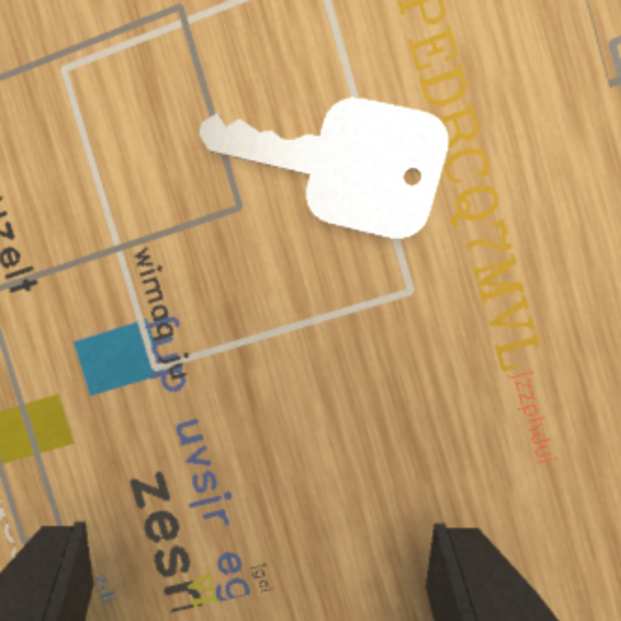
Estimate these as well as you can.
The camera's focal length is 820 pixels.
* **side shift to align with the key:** Right 1.9 centimeters.
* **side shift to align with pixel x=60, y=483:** Left 4.8 centimeters.
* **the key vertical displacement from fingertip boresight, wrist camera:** Up 5.8 centimeters.
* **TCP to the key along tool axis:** 5.8 centimeters.
